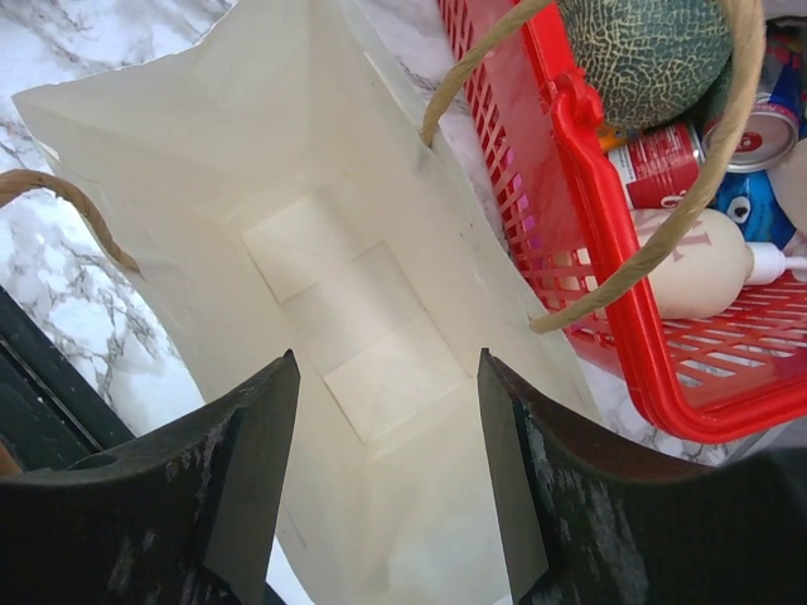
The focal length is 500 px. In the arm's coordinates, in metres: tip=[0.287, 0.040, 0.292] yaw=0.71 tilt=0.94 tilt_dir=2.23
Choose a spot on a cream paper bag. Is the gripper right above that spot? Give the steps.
Cream paper bag: pixel (399, 286)
Where the gripper would land: (377, 349)
Error right in the image ≈ 0.019 m
Error up in the image ≈ 0.054 m
Image right, in the arm's axes = (cos(yaw), sin(yaw)) = (cos(0.71), sin(0.71)) = (0.758, 0.652)
Image up, in the arm's axes = (-sin(yaw), cos(yaw)) = (-0.652, 0.758)
Move = error right · image right + error up · image up = 0.019 · (0.758, 0.652) + 0.054 · (-0.652, 0.758) = (-0.021, 0.053) m
Target = tip + move = (0.287, 0.040) + (-0.021, 0.053) = (0.266, 0.093) m
Length of the move = √((-0.021)² + 0.053²) = 0.057 m
Lined up (within 0.02 m)? 0.057 ≥ 0.02, so no
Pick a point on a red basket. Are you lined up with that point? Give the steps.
Red basket: pixel (721, 378)
Where the gripper would land: (377, 349)
Error right in the image ≈ 0.158 m
Error up in the image ≈ -0.012 m
Image right, in the arm's axes = (cos(yaw), sin(yaw)) = (cos(0.71), sin(0.71)) = (0.758, 0.652)
Image up, in the arm's axes = (-sin(yaw), cos(yaw)) = (-0.652, 0.758)
Move = error right · image right + error up · image up = 0.158 · (0.758, 0.652) + (-0.012) · (-0.652, 0.758) = (0.128, 0.094) m
Target = tip + move = (0.287, 0.040) + (0.128, 0.094) = (0.415, 0.134) m
Length of the move = √(0.128² + 0.094²) = 0.159 m
Lined up (within 0.02 m)? 0.159 ≥ 0.02, so no
